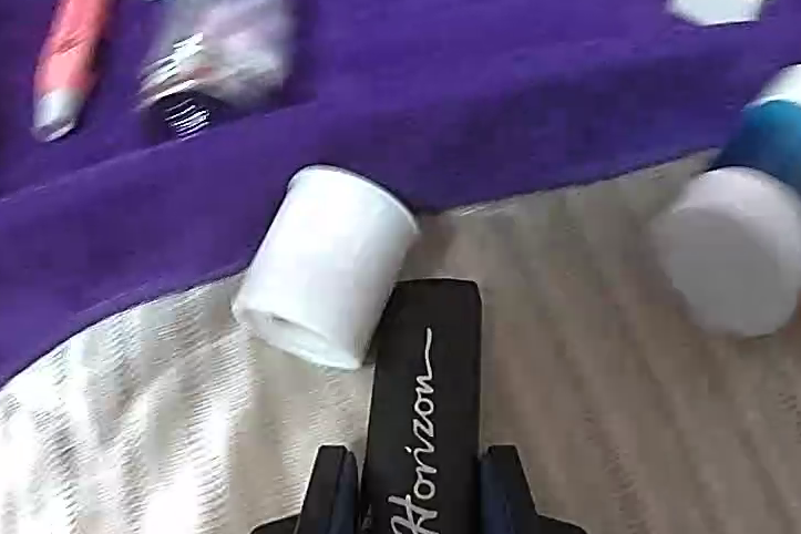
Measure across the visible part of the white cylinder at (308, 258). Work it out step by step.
Physical size ≈ 2.7 cm
Opposite edges: (263, 238), (388, 294)
Size in the image = √((388 - 263)² + (294 - 238)²) = 137 px
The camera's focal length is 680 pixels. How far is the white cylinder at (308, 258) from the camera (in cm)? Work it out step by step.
Distance from the camera = focal length · physical size / size in the image = 680 · 2.7 / 137 = 13.4 cm
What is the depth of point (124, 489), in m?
0.13
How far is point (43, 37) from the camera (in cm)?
20.7
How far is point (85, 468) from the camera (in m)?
0.13
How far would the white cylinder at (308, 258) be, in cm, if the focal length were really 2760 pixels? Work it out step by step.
Distance from the camera = focal length · physical size / size in the image = 2760 · 2.7 / 137 = 54.4 cm
